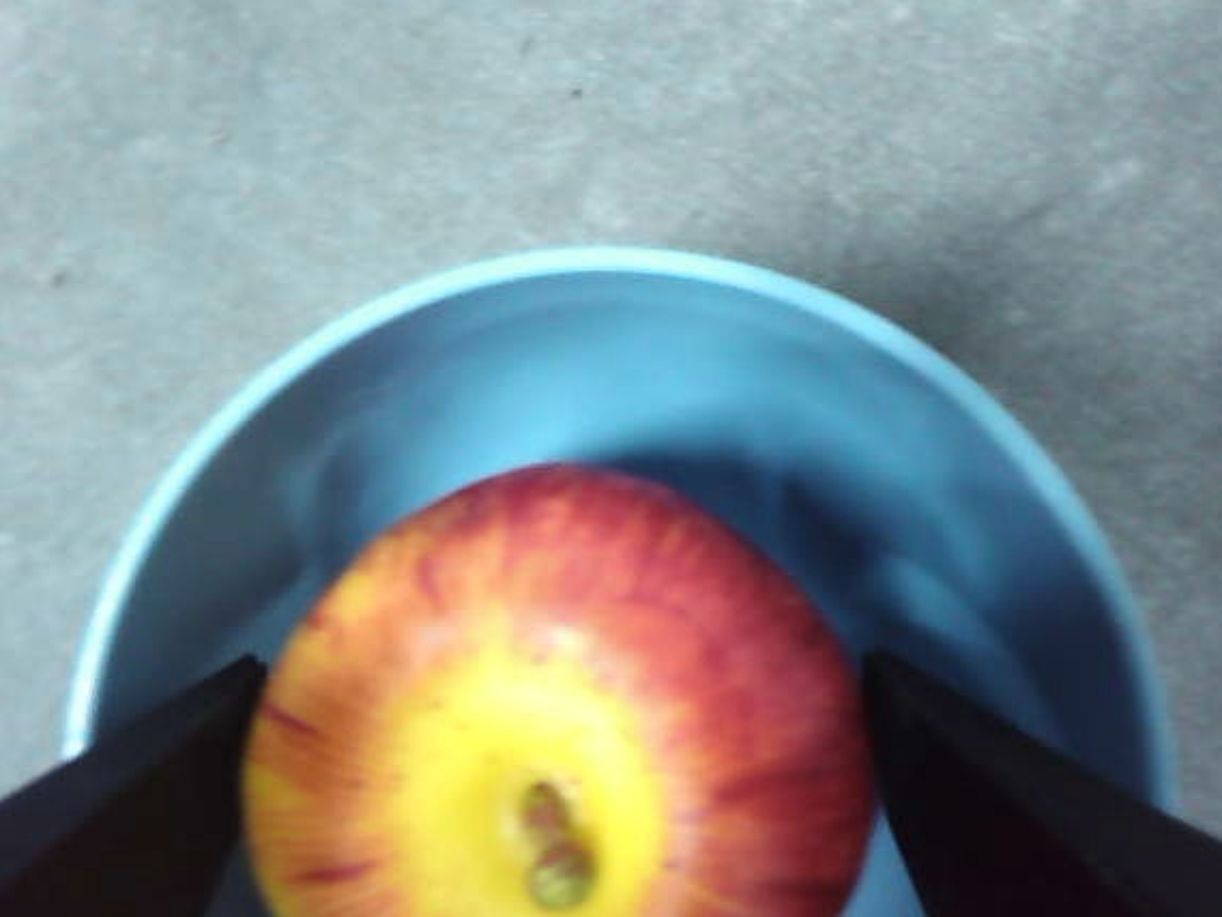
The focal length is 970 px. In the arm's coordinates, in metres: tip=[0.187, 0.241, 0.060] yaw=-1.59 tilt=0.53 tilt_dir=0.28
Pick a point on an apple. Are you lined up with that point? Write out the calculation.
Apple: pixel (559, 724)
Spot straight below the gripper: (572, 684)
Gap right in the picture ≈ 0.003 m
Gap up in the picture ≈ -0.001 m
Picture right, in the arm's axes = (cos(yaw), sin(yaw)) = (cos(-1.59), sin(-1.59)) = (-0.019, -1.000)
Picture up, in the arm's axes = (-sin(yaw), cos(yaw)) = (1.000, -0.019)
Move = gap right * picture right + gap up * picture up = 0.003 * (-0.019, -1.000) + (-0.001) * (1.000, -0.019) = (-0.001, -0.003) m
Target = tip + move = (0.187, 0.241) + (-0.001, -0.003) = (0.186, 0.238) m
Length of the move = sqrt((-0.001)^2 + (-0.003)^2) = 0.003 m
Lined up (within 0.02 m)? 0.003 < 0.02, so yes
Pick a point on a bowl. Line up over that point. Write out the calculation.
Bowl: pixel (570, 348)
Spot straight below the gripper: (572, 684)
Gap right in the picture ≈ -0.001 m
Gap up in the picture ≈ 0.044 m
Picture right, in the arm's axes = (cos(yaw), sin(yaw)) = (cos(-1.59), sin(-1.59)) = (-0.019, -1.000)
Picture up, in the arm's axes = (-sin(yaw), cos(yaw)) = (1.000, -0.019)
Move = gap right * picture right + gap up * picture up = -0.001 * (-0.019, -1.000) + 0.044 * (1.000, -0.019) = (0.044, 0.000) m
Target = tip + move = (0.187, 0.241) + (0.044, 0.000) = (0.231, 0.241) m
Length of the move = sqrt(0.044^2 + 0.000^2) = 0.044 m
Lined up already (within 0.02 m)? 0.044 >= 0.02, so no
